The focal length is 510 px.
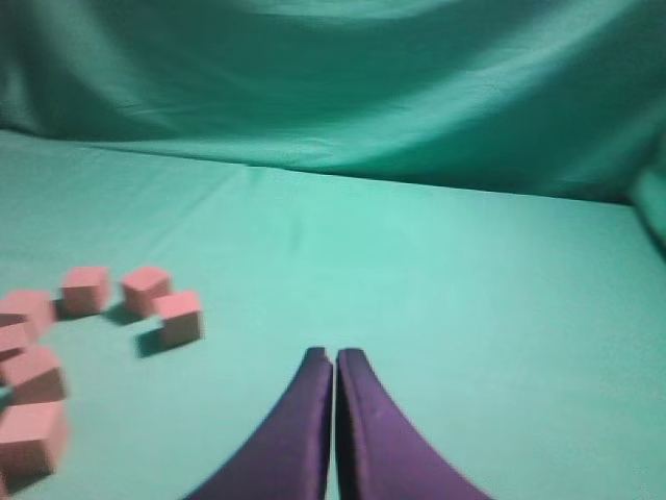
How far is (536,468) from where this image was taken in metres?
0.306

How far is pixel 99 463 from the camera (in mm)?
309

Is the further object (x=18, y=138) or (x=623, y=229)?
(x=18, y=138)

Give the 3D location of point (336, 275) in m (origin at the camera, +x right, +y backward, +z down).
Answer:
(0.001, -0.489, 0.043)

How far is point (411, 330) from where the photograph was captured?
418 millimetres

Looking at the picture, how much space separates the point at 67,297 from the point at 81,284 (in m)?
0.016

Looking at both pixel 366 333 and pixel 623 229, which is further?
pixel 623 229

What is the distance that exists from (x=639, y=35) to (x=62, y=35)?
747 millimetres

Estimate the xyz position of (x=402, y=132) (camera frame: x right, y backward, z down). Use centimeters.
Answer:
(9.0, -68.7, -13.2)

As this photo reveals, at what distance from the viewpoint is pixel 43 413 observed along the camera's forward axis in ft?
1.003

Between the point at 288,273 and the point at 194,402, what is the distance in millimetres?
168

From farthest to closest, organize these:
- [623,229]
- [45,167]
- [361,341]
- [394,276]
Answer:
1. [45,167]
2. [623,229]
3. [394,276]
4. [361,341]

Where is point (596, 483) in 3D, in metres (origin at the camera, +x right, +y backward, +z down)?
(0.151, -0.296, 0.145)

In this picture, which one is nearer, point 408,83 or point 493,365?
point 493,365

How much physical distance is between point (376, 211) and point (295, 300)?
19.6cm

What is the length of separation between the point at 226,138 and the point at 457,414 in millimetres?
551

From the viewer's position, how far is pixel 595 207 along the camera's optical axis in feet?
2.029

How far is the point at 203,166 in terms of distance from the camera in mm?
735

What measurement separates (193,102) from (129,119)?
115mm

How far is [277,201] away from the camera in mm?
631

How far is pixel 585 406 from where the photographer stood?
0.346 m

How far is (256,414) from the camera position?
0.343 metres

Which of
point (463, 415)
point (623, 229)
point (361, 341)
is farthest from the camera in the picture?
point (623, 229)
